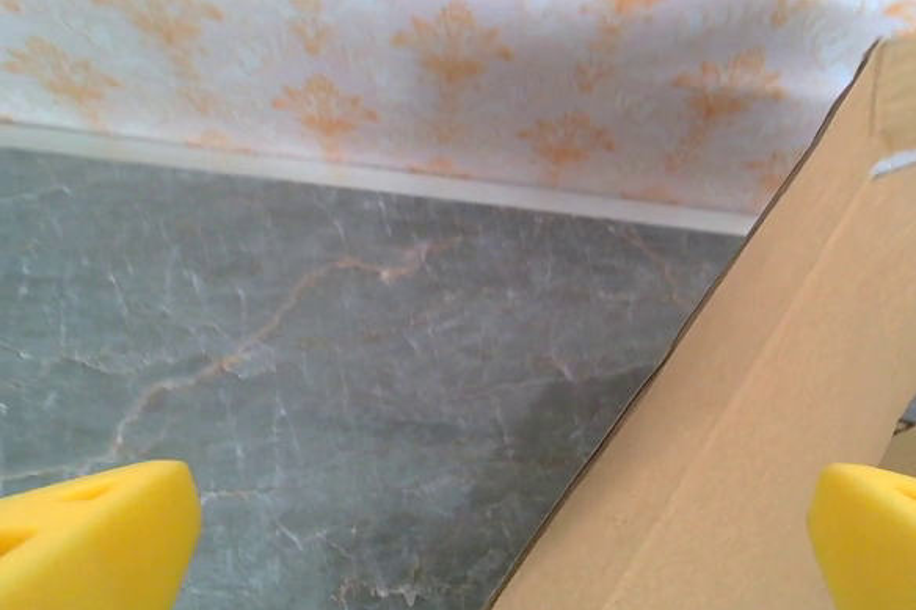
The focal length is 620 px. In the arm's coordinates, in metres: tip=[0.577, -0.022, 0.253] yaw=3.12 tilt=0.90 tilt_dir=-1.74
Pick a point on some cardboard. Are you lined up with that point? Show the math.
Cardboard: pixel (796, 364)
Spot straight below the gripper: (420, 533)
Error right in the picture ≈ 0.108 m
Error up in the picture ≈ 0.045 m
Picture right, in the arm's axes = (cos(yaw), sin(yaw)) = (cos(3.12), sin(3.12)) = (-1.000, 0.022)
Picture up, in the arm's axes = (-sin(yaw), cos(yaw)) = (-0.022, -1.000)
Move = error right × picture right + error up × picture up = 0.108 × (-1.000, 0.022) + 0.045 × (-0.022, -1.000) = (-0.109, -0.043) m
Goal = tip + move = (0.577, -0.022) + (-0.109, -0.043) = (0.468, -0.065) m
Length of the move = √((-0.109)² + (-0.043)²) = 0.117 m
Lined up (within 0.02 m)? 0.117 ≥ 0.02, so no
